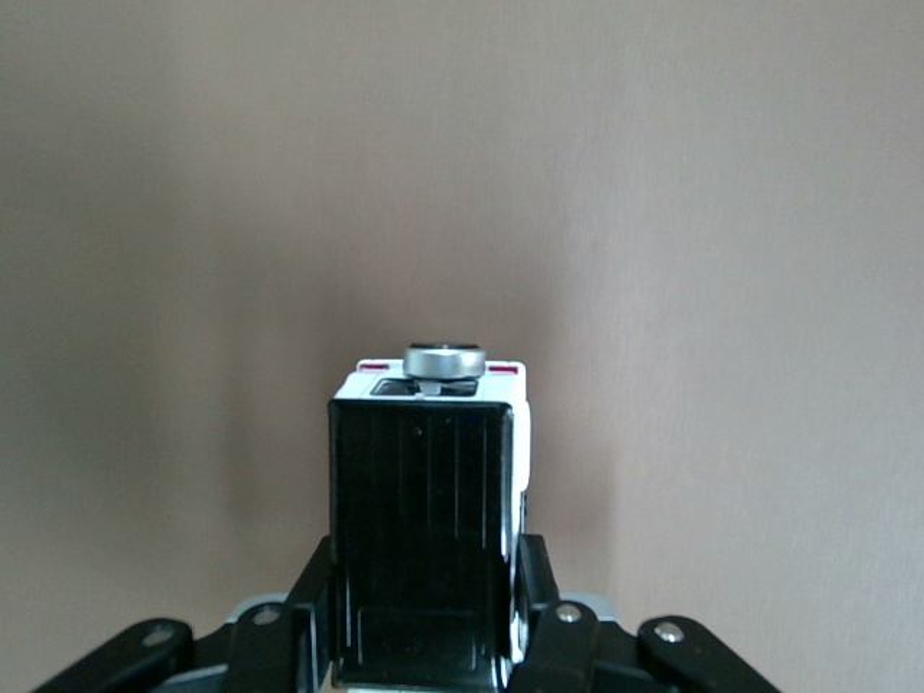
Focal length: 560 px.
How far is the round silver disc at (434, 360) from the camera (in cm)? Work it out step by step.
Actual size ≈ 1.9 cm
Opposite edges: (403, 360), (484, 360)
Size in the image = 484 - 403 = 81 px
Depth = focal length × actual size / size in the image = 560 × 1.9 / 81 = 13.1 cm
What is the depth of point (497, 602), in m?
0.12
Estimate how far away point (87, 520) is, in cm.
18.3
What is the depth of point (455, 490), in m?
0.12
